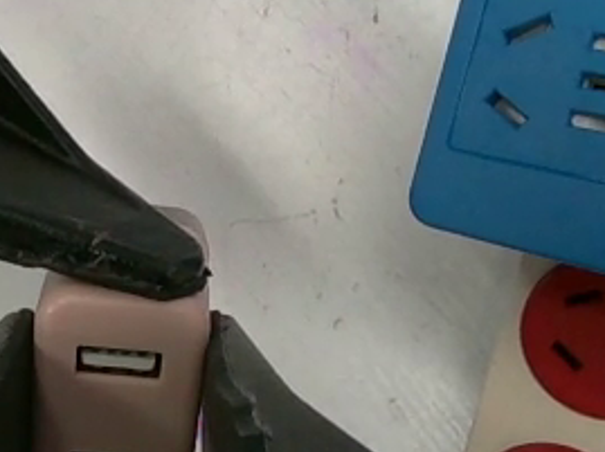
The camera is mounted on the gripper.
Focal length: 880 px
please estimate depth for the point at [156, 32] Approximately 11.7in
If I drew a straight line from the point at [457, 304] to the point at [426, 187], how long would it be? Approximately 3.7in
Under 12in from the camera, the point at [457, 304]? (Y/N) Y
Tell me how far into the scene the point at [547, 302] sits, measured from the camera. Approximately 8.3in
